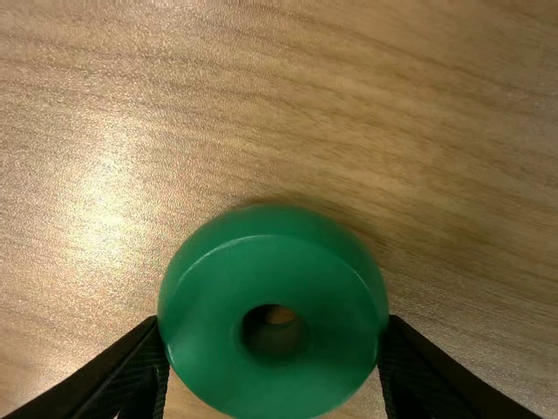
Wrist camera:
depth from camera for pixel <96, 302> 10.0 centimeters
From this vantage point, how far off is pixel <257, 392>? 8.6 centimeters
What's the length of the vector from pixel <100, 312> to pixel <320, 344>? 6.6 centimeters
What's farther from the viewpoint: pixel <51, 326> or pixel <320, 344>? pixel <51, 326>
